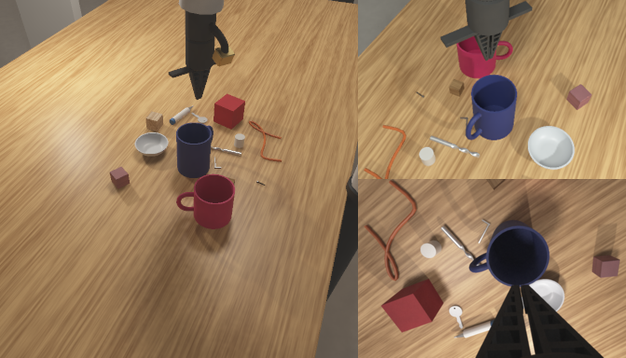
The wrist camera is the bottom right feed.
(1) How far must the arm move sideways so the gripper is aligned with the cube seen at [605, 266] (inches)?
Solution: Roughly 6.8 in right for the cube seen at [605, 266].
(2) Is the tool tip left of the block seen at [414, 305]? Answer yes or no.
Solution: no
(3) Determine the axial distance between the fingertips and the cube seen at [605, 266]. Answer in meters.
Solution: About 0.168 m along the axis.
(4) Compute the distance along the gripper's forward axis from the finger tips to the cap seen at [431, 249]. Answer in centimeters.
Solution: Roughly 17.0 cm.
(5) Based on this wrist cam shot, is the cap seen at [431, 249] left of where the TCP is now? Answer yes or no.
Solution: yes
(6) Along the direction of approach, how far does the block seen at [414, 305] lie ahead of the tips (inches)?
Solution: 5.3 in ahead.
